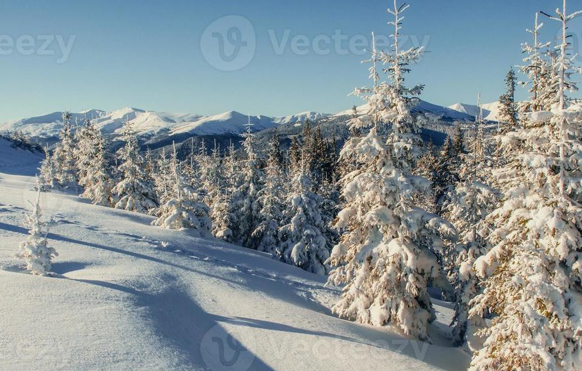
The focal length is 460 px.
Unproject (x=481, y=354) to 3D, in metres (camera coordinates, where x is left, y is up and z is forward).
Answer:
(-6.16, -5.49, 14.29)

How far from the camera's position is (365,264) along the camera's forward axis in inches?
710

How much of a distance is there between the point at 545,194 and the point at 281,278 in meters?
13.2

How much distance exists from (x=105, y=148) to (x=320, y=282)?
3366 cm

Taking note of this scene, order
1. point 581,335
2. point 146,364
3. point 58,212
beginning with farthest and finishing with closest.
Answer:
point 58,212 > point 581,335 > point 146,364

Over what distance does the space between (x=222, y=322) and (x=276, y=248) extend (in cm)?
2313

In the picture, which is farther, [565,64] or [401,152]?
[401,152]

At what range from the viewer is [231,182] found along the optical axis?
155ft

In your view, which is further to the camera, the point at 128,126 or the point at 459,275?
the point at 128,126

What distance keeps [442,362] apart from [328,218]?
2902 cm

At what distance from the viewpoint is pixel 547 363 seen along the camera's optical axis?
1237 centimetres

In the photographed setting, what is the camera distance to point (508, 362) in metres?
13.3

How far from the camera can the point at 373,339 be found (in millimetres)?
15880

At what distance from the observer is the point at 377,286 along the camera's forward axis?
17.4 m

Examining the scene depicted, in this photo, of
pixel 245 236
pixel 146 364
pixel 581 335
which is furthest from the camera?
pixel 245 236

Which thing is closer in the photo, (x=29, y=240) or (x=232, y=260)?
(x=29, y=240)

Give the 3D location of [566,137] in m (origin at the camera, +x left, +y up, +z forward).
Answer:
(-8.06, 1.37, 13.37)

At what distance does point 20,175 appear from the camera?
57.4 meters

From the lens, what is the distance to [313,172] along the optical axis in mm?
60292

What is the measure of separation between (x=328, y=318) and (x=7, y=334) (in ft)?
35.7

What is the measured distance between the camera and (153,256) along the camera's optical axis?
21054 mm

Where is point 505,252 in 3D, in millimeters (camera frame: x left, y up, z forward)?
(-7053, -2220, 14755)

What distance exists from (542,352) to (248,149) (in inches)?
1327
